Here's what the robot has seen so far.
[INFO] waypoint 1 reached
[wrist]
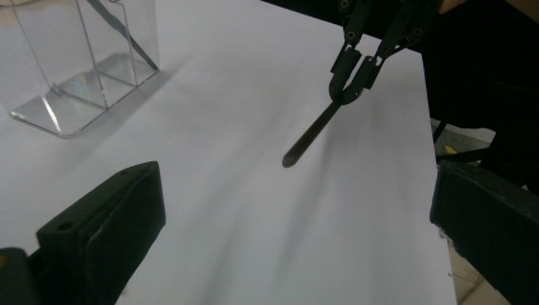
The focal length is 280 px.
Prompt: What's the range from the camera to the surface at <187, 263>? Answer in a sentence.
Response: From where the picture was taken, the surface at <187, 263> is about 17.5 centimeters away.

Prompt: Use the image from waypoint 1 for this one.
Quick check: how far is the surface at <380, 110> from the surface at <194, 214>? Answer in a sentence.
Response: Going straight from the surface at <380, 110> to the surface at <194, 214> covers 26.1 centimeters.

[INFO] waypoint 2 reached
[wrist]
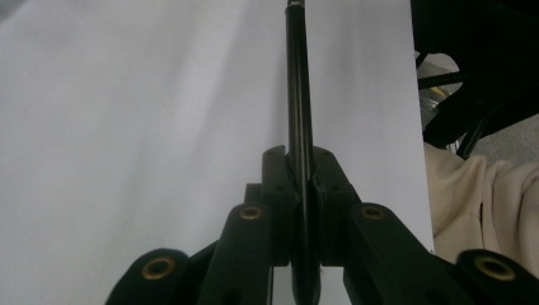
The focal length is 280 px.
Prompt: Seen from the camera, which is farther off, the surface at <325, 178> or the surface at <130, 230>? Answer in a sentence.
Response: Measured from the camera, the farther of the surface at <325, 178> and the surface at <130, 230> is the surface at <130, 230>.

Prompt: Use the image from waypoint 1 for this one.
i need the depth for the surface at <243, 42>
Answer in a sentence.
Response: Seen from the camera, the surface at <243, 42> lies at a depth of 38.7 centimeters.

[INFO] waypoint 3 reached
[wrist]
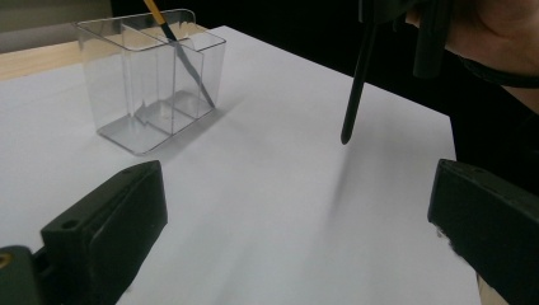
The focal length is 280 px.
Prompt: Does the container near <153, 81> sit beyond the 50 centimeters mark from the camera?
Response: No

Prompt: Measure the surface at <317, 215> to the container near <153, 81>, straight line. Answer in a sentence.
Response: The 3D distance between the surface at <317, 215> and the container near <153, 81> comes to 18.2 centimeters.

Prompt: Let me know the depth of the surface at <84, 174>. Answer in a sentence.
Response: The distance between the lens and the surface at <84, 174> is 22.4 centimeters.

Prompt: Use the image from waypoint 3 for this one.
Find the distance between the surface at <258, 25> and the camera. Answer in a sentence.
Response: The distance between the lens and the surface at <258, 25> is 87.3 centimeters.

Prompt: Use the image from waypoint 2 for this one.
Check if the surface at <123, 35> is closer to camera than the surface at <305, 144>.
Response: No

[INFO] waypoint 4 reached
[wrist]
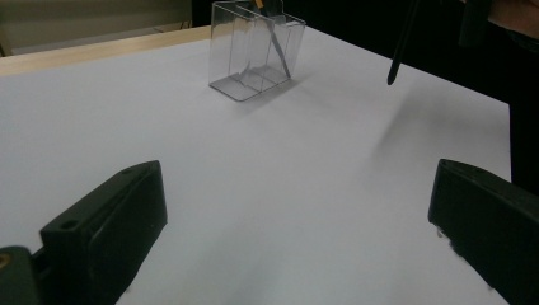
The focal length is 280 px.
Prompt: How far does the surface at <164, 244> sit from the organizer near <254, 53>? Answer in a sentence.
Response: Measured point to point, the organizer near <254, 53> and the surface at <164, 244> are 22.5 centimeters apart.

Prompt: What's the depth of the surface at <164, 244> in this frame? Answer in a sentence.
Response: The range from the camera to the surface at <164, 244> is 18.8 centimeters.

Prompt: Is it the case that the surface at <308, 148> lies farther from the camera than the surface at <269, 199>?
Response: Yes

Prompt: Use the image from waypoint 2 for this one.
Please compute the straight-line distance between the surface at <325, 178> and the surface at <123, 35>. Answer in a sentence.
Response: distance from the surface at <325, 178> to the surface at <123, 35> is roughly 17.3 centimeters

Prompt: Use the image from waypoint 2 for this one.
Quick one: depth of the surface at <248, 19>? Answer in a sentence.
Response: The camera's distance to the surface at <248, 19> comes out to 23.1 centimeters.

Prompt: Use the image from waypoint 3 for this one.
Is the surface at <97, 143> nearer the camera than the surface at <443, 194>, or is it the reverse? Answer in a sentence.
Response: The nearer to the camera, of the surface at <97, 143> and the surface at <443, 194>, is the surface at <443, 194>.

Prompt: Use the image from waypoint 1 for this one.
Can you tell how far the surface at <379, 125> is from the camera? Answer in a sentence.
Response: Seen from the camera, the surface at <379, 125> lies at a depth of 32.2 centimeters.

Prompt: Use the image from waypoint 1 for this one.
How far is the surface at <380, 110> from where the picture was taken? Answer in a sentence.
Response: The distance from the camera to the surface at <380, 110> is 34.4 centimeters.

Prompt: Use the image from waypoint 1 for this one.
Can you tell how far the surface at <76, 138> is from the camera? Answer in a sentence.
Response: The z-distance from the camera to the surface at <76, 138> is 22.2 centimeters.

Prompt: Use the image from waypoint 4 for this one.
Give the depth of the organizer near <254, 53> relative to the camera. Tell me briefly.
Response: The camera depth at the organizer near <254, 53> is 31.6 centimeters.

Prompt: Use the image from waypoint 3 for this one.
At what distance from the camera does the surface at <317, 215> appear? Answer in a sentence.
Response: The image puts the surface at <317, 215> at a depth of 25.4 centimeters.

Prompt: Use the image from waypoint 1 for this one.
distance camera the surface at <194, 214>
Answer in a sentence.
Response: From the lens, the surface at <194, 214> is about 19.9 centimeters away.

